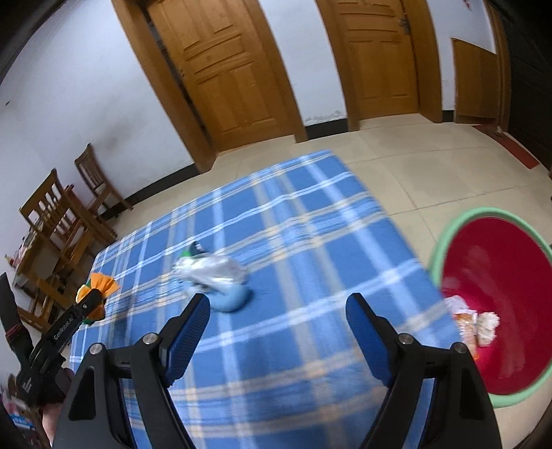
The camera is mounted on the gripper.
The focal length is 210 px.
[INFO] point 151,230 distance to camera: 34.0 centimeters.
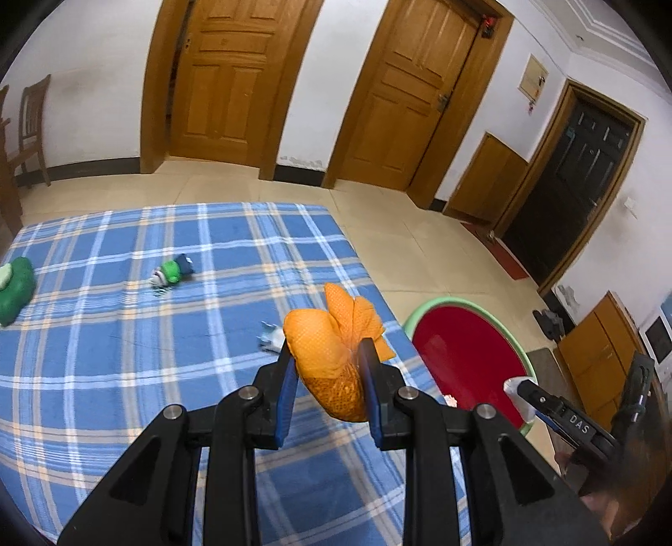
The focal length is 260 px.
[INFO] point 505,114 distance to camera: 148.3 centimeters.
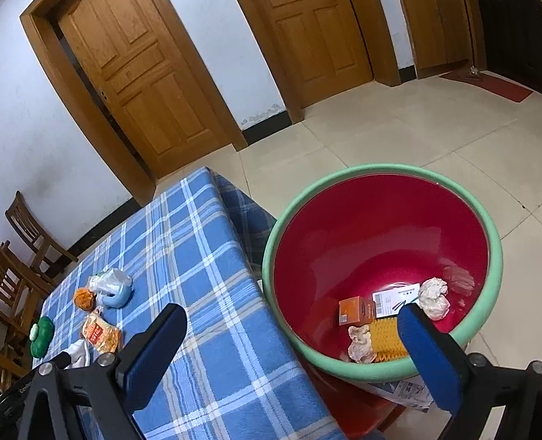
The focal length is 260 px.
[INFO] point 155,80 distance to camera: 156.8 centimeters.
